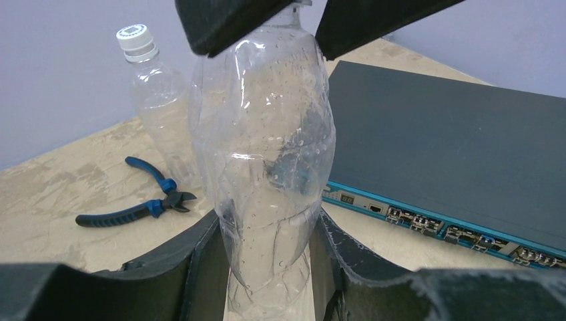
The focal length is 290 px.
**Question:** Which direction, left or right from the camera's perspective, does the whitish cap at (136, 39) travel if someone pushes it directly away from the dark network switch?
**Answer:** left

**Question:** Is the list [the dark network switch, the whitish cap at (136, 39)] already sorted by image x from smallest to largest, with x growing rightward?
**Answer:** no

